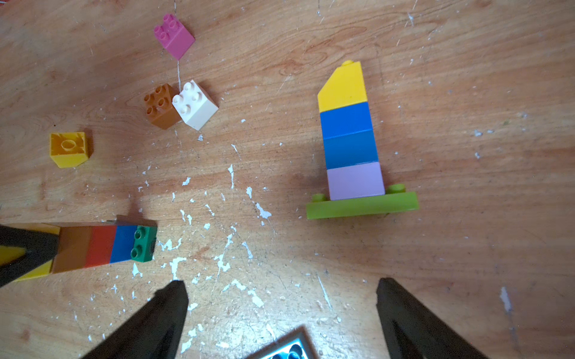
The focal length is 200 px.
1. What planar move lines the claw up with the pink brick located at x=174, y=38, no forward motion in mm?
It needs 122 millimeters to the left and 115 millimeters up.
2. Project the fingertip-to-pink brick located at x=174, y=38 vector onto the approach axis: how long is it in mm?
That'd be 203 millimeters.
